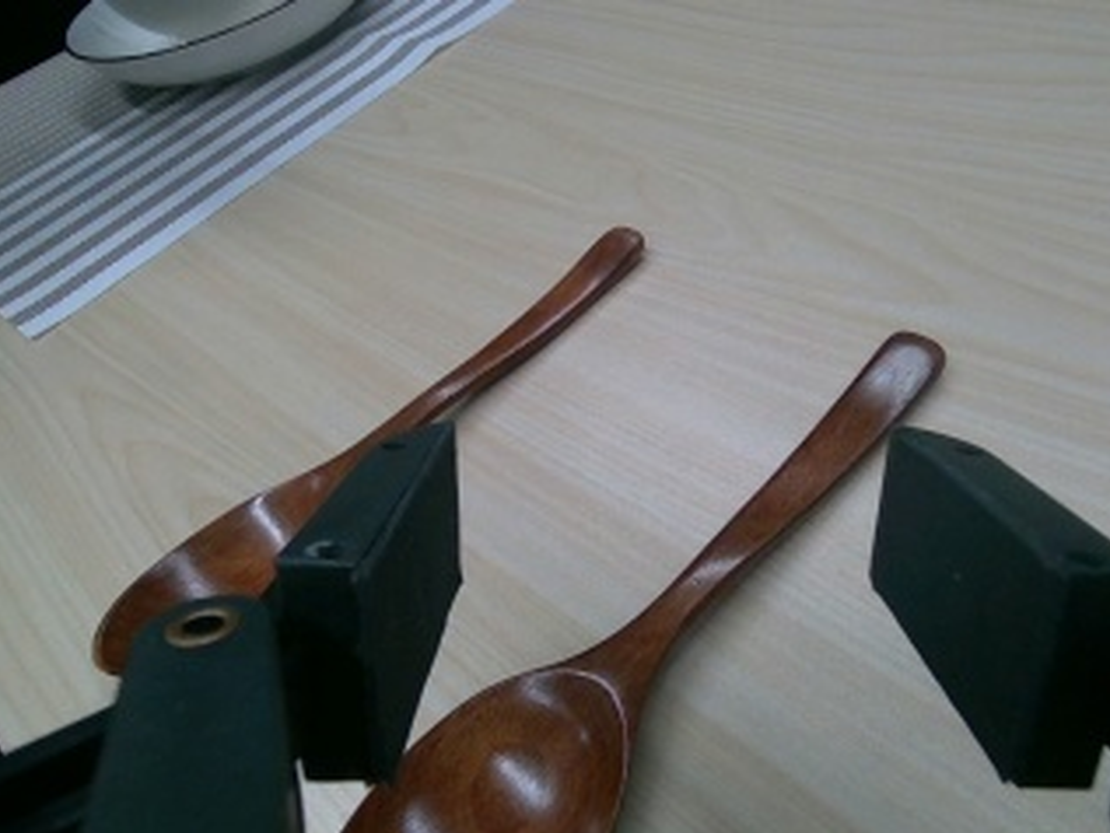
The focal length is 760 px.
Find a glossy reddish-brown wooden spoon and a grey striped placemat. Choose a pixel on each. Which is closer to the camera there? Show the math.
Glossy reddish-brown wooden spoon: at (222, 565), depth ≈ 19.2 cm
Grey striped placemat: at (47, 183), depth ≈ 38.6 cm
Comparison: 19.2 < 38.6
Closer to the camera: glossy reddish-brown wooden spoon
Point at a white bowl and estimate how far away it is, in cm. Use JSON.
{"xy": [225, 36], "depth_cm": 37.5}
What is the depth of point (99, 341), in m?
0.284
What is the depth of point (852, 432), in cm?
18.2
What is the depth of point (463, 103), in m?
0.342
